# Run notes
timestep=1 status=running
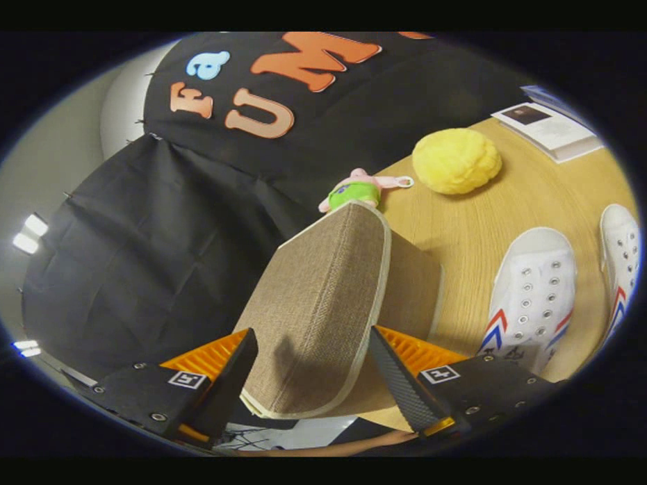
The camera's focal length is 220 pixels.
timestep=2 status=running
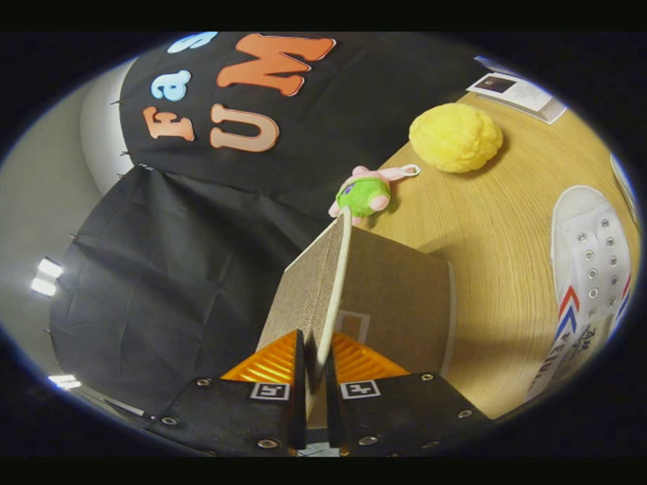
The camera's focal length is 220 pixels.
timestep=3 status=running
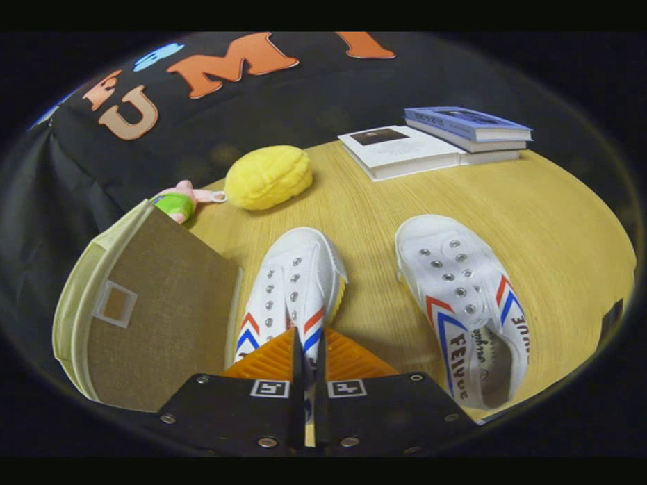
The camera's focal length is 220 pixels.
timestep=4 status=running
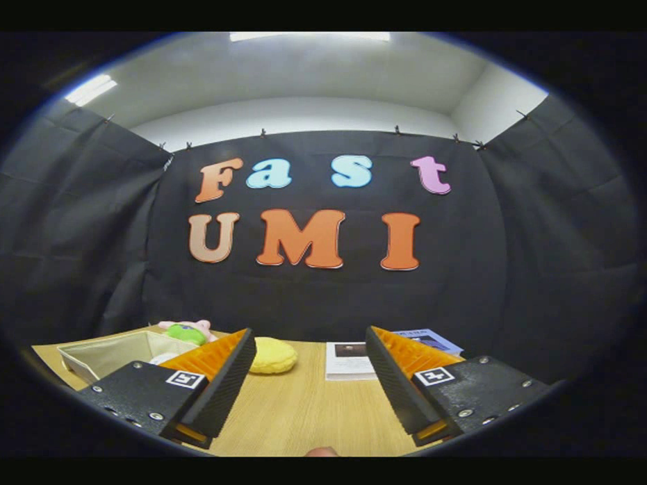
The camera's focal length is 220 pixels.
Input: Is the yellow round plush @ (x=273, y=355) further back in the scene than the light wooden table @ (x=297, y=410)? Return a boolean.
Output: True
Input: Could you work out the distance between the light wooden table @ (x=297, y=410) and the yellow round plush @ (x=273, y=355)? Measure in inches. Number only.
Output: 6.2
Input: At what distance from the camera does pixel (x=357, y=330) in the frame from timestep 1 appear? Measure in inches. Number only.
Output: 5.4
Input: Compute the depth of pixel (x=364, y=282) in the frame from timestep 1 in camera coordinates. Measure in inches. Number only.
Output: 5.9
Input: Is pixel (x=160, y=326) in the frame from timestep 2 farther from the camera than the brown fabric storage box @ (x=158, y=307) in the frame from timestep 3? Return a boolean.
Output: True
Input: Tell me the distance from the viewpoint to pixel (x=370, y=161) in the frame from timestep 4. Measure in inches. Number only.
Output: 31.9
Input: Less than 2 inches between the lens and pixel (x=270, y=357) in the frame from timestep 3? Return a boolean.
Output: False
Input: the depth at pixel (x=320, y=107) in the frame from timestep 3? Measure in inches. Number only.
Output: 19.5
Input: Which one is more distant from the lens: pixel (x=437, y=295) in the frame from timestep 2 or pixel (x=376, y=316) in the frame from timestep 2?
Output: pixel (x=437, y=295) in the frame from timestep 2
